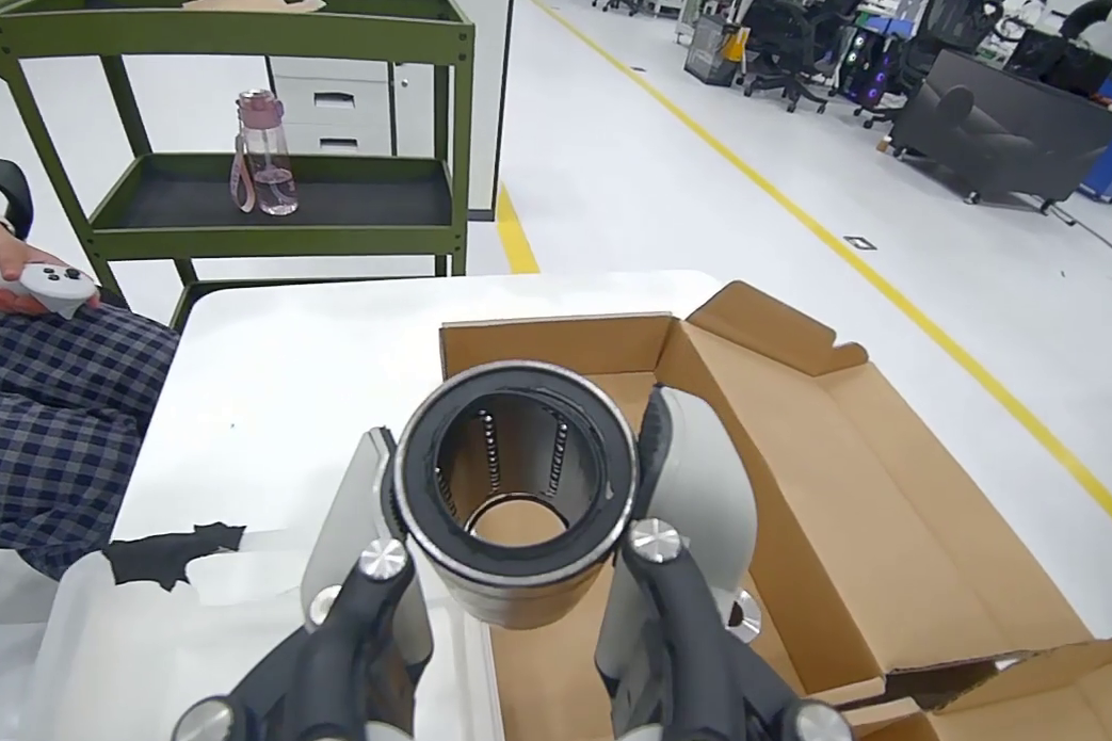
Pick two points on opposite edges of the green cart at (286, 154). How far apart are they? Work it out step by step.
Actual size ≈ 64.8 cm
Edge pixels: (36, 149), (469, 158)
Size in the image = √((469 − 36)² + (158 − 149)²) = 433 px
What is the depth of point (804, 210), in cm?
234.1
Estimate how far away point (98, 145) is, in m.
2.091
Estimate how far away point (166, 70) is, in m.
2.739
